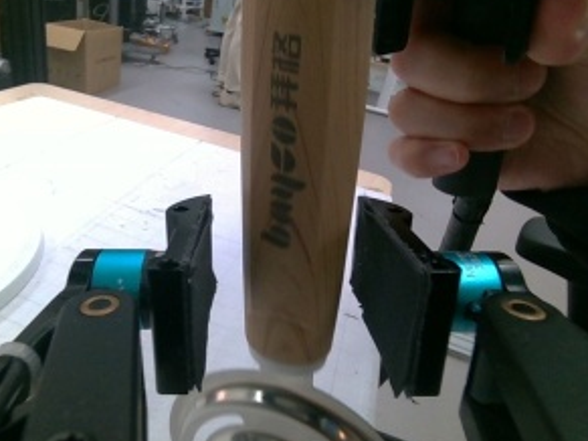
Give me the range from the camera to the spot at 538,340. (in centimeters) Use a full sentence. The range from the camera to the spot at 538,340 is 6.6 centimeters.
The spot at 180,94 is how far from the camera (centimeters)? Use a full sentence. The spot at 180,94 is at a depth of 284.2 centimeters.
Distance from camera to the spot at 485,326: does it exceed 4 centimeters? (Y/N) Y.
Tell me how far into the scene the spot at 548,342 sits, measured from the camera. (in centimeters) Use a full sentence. The spot at 548,342 lies at roughly 6.6 centimeters from the camera.
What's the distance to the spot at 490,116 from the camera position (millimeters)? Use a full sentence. Seen from the camera, the spot at 490,116 lies at a depth of 157 millimeters.
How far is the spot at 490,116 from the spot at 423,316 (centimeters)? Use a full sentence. The distance separating the spot at 490,116 and the spot at 423,316 is roughly 10.6 centimeters.
